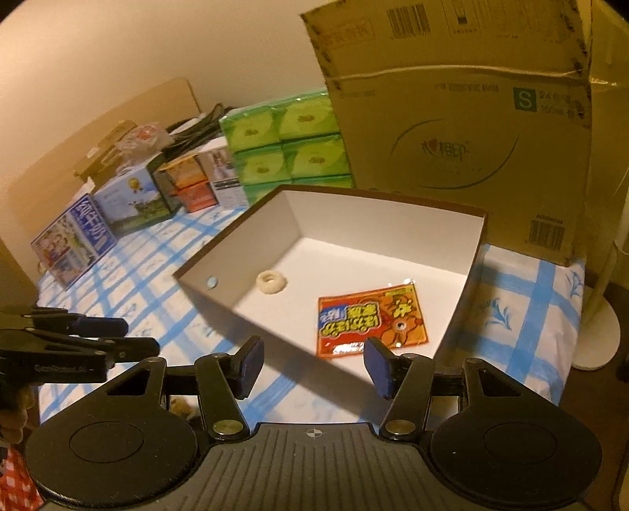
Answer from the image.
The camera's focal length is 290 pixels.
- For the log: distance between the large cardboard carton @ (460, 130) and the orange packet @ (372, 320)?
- about 11.1 in
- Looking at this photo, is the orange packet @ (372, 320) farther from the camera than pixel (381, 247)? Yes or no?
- no
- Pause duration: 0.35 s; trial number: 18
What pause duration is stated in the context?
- The stated pause duration is 0.35 s.
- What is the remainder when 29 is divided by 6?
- The remainder is 5.
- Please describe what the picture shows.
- A black gripper faces a table with a blue and white cloth, on which stand an open white-lined box containing a colourful packet and a small ring-shaped item, a large cardboard carton, green packages and various other boxes.
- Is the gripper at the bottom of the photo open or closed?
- It is open.
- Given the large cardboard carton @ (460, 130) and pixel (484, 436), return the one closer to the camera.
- pixel (484, 436)
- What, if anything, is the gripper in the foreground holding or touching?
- The gripper in the foreground is not holding anything.
